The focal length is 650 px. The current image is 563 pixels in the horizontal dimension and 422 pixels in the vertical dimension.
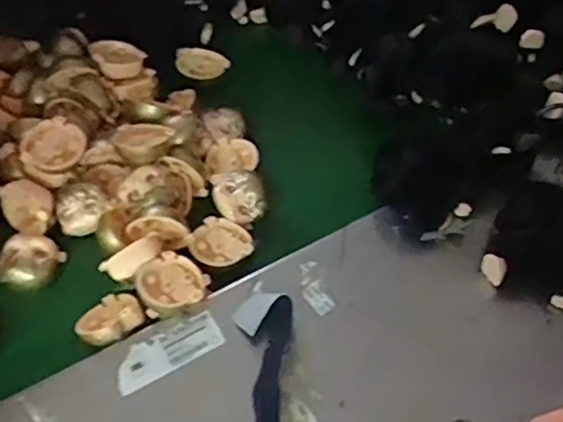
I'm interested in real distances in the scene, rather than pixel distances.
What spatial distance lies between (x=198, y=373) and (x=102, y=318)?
0.301 ft

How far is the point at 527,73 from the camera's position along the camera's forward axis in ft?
1.91

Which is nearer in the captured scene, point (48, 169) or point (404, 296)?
point (404, 296)

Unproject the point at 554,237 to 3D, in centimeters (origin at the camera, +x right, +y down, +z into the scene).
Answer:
(20.3, 2.0, 47.6)

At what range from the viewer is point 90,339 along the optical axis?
1.586 ft

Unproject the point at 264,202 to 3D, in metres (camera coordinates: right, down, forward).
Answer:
(-0.014, -0.008, 0.553)

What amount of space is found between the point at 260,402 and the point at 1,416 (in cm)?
17.5

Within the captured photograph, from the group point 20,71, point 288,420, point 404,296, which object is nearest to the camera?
point 288,420

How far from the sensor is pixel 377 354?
0.46m

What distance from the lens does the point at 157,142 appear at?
0.54 m

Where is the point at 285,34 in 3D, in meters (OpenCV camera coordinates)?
(0.004, -0.184, 0.677)

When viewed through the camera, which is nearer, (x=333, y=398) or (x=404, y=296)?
(x=333, y=398)

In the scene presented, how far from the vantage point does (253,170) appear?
566 millimetres

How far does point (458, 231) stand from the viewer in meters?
0.51

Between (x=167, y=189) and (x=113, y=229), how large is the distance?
0.05 m

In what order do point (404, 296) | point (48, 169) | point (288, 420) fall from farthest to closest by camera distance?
1. point (48, 169)
2. point (404, 296)
3. point (288, 420)

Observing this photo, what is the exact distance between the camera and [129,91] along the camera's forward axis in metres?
0.61

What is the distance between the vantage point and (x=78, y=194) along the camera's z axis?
1.795 ft

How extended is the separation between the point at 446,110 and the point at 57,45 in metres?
0.37

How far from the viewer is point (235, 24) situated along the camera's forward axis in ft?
2.38

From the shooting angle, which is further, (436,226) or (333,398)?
(436,226)

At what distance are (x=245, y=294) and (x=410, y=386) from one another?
14.0 cm

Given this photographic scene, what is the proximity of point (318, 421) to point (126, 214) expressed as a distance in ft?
0.77
